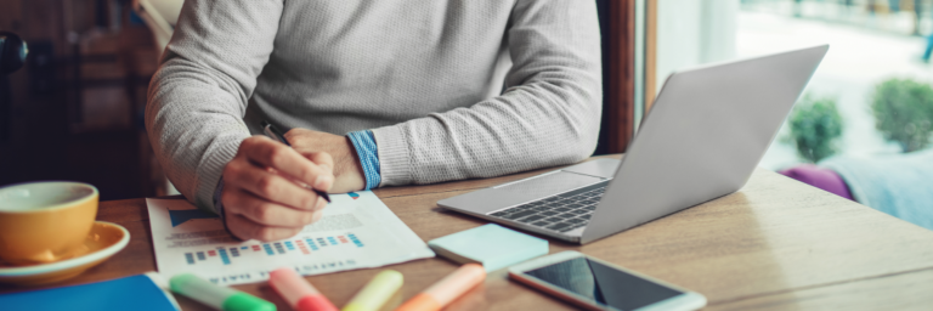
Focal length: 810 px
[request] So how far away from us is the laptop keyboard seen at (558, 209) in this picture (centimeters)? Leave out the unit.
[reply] 72.2
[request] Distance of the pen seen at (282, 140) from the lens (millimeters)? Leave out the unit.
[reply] 790
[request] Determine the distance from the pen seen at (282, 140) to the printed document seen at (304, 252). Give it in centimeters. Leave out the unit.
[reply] 18.8
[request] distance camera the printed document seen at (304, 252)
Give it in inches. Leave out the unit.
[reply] 25.0
